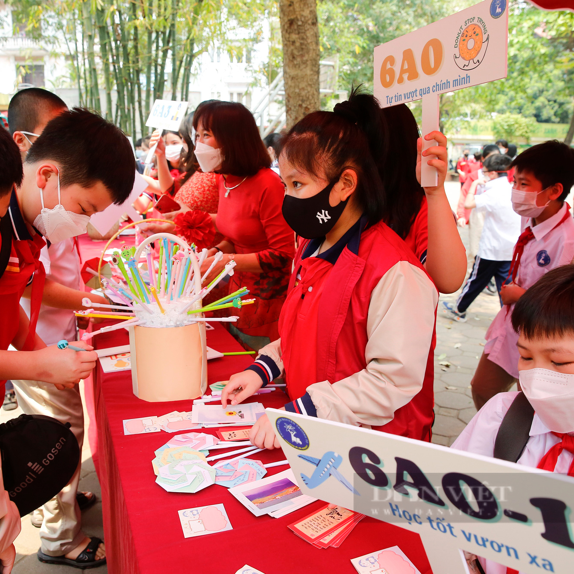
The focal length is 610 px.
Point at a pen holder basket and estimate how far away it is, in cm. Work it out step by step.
Pixel: (168, 362)
Opposite edges: (130, 367), (206, 357)
Size in pixels = sqrt((206 - 130)^2 + (367 - 357)^2) = 77 px
Actual size: about 17.0 cm
Depth = focal length * actual size / size in pixels = 610 * 17.0 / 77 = 134.7 cm
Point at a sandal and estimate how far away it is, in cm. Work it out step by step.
Pixel: (80, 557)
Opposite edges: (40, 561), (104, 556)
Size in pixels = sqrt((104 - 40)^2 + (561 - 556)^2) = 64 px
Actual size: about 18.1 cm
Depth = focal length * actual size / size in pixels = 610 * 18.1 / 64 = 172.5 cm
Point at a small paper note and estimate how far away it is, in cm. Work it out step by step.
Pixel: (384, 563)
Opposite edges: (352, 562), (414, 564)
Size in pixels = sqrt((414 - 352)^2 + (564 - 562)^2) = 62 px
Actual size: about 9.1 cm
Depth = focal length * actual size / size in pixels = 610 * 9.1 / 62 = 89.5 cm
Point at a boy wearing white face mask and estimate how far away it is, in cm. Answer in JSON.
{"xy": [29, 222], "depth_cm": 136.1}
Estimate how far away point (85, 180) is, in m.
1.349
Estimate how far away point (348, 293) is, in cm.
113.5
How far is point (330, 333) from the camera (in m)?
1.161
